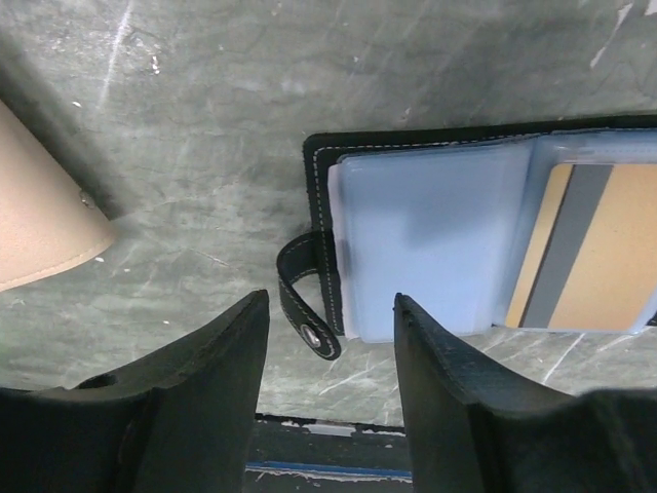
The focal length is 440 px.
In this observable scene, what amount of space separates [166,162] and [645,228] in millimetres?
168

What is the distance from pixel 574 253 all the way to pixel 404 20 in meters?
0.105

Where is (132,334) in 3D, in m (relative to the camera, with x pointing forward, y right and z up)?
(0.219, -0.095, -0.043)

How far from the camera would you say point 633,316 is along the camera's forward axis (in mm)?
182

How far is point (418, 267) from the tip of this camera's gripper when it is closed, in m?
0.042

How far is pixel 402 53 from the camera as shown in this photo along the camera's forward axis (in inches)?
5.00

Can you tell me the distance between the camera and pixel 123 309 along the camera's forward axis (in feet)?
0.675

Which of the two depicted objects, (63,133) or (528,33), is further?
(63,133)

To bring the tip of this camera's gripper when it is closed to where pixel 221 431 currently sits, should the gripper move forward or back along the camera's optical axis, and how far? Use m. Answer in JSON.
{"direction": "back", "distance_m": 0.056}

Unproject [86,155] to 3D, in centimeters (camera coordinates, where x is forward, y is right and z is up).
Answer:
(15.1, -8.1, 3.0)

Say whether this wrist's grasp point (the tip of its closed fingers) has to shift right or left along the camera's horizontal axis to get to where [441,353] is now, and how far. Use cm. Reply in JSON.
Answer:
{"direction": "right", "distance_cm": 2.3}

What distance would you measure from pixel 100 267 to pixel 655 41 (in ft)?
0.692

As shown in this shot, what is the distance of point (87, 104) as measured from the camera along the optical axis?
5.47 inches

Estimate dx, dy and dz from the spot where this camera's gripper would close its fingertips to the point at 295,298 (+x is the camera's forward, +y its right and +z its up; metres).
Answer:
(0.005, -0.012, 0.000)

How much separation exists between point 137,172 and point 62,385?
0.538 ft

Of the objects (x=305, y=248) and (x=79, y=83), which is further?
(x=305, y=248)

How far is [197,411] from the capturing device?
0.079 m

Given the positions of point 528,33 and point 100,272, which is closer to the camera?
point 528,33

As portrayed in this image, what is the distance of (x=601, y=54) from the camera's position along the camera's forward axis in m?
0.126

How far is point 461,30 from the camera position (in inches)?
4.82

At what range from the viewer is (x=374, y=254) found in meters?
0.167

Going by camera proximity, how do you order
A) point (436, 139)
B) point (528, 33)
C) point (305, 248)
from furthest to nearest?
point (305, 248), point (436, 139), point (528, 33)

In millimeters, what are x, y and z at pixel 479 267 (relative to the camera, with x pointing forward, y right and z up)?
(171, 60, -8)

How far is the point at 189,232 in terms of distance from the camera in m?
0.174

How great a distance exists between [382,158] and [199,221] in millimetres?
74

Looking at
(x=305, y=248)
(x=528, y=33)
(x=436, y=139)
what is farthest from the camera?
(x=305, y=248)

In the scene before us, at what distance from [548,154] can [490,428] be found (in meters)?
0.116
